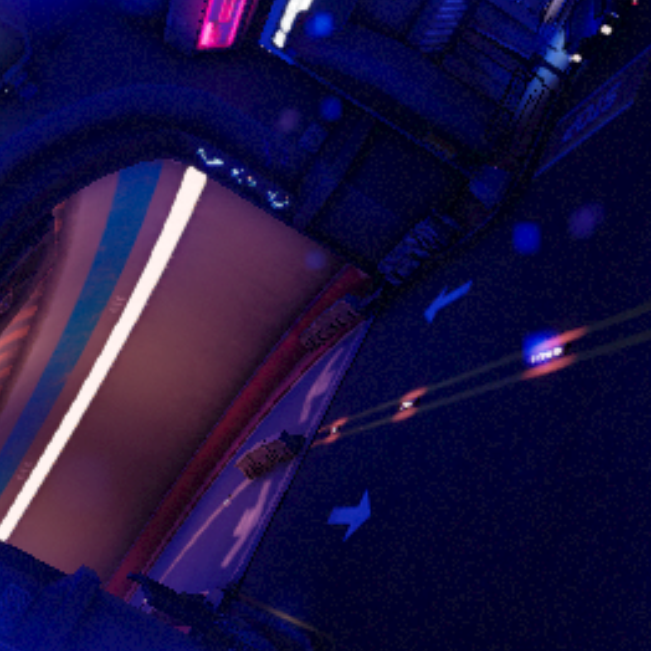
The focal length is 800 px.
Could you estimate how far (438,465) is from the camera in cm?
1483

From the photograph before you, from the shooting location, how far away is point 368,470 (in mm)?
18827

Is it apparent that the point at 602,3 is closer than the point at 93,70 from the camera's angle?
Yes

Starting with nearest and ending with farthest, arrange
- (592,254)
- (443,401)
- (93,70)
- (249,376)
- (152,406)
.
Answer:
(592,254) → (443,401) → (93,70) → (249,376) → (152,406)

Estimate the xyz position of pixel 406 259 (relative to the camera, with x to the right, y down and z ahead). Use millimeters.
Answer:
(2579, -2177, 24780)

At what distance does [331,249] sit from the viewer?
29350 millimetres

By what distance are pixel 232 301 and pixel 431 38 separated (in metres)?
18.0

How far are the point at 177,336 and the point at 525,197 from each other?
2673 cm

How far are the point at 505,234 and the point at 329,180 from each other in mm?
7192

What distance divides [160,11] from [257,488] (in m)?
17.4

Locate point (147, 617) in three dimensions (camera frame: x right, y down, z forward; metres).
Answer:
(-4.30, 7.02, 22.67)

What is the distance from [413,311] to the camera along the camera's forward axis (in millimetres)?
22972

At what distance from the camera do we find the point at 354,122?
24710 mm

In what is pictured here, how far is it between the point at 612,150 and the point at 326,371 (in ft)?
59.5

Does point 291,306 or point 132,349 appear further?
point 132,349

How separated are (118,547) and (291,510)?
1233 inches

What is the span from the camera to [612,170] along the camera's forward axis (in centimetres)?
1401

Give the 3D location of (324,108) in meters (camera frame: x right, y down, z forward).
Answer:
(-0.02, -7.09, 24.98)

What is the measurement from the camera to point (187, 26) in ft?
73.8

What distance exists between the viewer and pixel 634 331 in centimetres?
1041

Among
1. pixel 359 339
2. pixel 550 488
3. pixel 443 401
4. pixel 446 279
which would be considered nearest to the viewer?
pixel 550 488

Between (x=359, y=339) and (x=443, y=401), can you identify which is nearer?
(x=443, y=401)

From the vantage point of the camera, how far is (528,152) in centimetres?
1946
